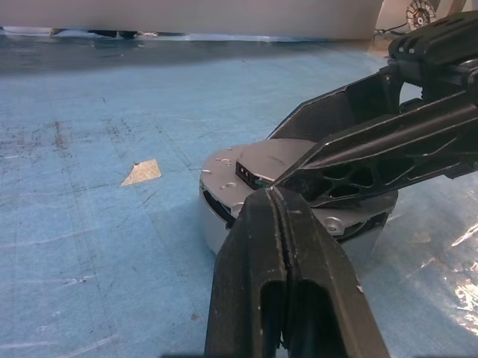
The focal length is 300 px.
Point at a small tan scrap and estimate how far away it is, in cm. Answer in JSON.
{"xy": [143, 171], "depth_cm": 21.0}
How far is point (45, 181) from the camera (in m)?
0.193
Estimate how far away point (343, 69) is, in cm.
50.3
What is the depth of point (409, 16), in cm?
66.4
